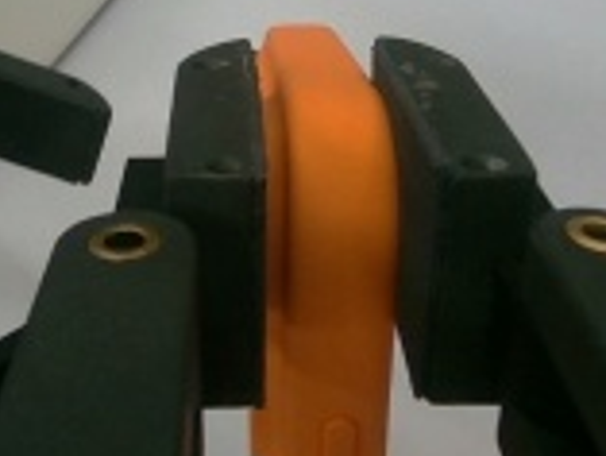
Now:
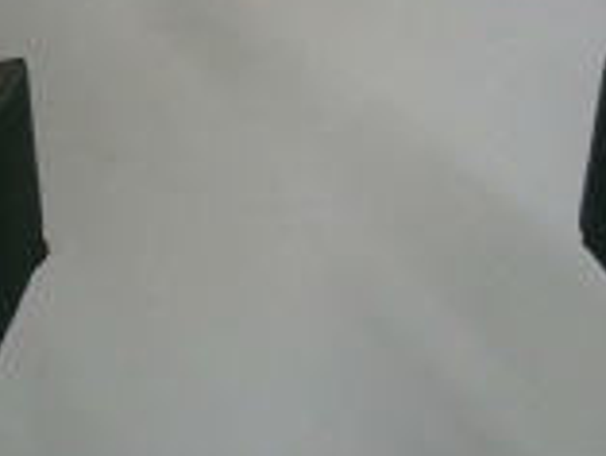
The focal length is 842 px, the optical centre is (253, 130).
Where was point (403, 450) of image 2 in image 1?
out of view
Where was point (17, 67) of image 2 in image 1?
on the gripper
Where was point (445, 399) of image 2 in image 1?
out of view
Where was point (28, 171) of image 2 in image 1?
on the gripper
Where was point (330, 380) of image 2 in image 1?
out of view
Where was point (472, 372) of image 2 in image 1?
out of view
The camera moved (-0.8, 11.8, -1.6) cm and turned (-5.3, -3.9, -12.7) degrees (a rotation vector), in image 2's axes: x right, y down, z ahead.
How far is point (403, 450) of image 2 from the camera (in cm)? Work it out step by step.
Match in image 1: out of view, so can't triangulate
Estimated depth ≈ 16.7 cm
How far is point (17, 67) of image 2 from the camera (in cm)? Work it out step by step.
Match in image 1: it moves with the camera, so can't triangulate
Estimated depth ≈ 10.3 cm
